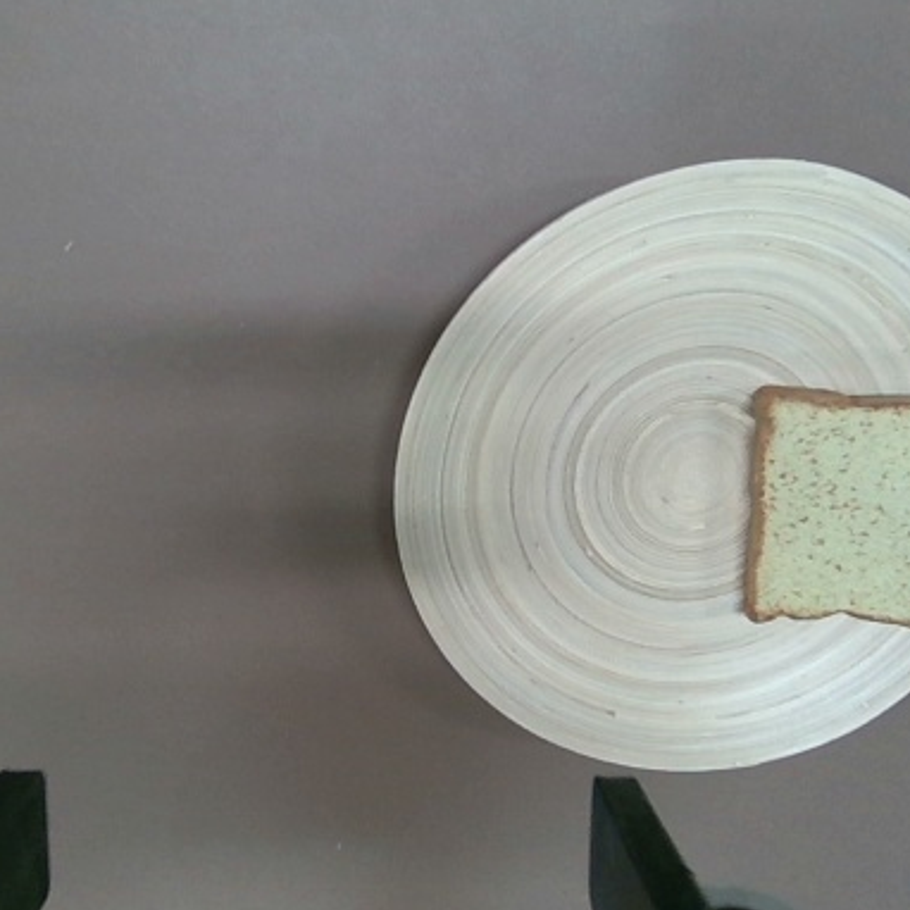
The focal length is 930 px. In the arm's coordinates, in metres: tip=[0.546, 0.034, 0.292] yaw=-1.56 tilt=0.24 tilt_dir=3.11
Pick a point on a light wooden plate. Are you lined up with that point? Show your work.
Light wooden plate: pixel (613, 508)
Where the gripper would land: (365, 373)
Offset right in the picture ≈ 0.121 m
Offset up in the picture ≈ -0.068 m
Picture right, in the arm's axes = (cos(yaw), sin(yaw)) = (cos(-1.56), sin(-1.56)) = (0.011, -1.000)
Picture up, in the arm's axes = (-sin(yaw), cos(yaw)) = (1.000, 0.011)
Move = offset right × picture right + offset up × picture up = 0.121 × (0.011, -1.000) + (-0.068) × (1.000, 0.011) = (-0.067, -0.122) m
New position = tip + move = (0.546, 0.034) + (-0.067, -0.122) = (0.479, -0.088) m
Distance to move = √((-0.067)² + (-0.122)²) = 0.139 m
Lined up (within 0.02 m)? 0.139 ≥ 0.02, so no
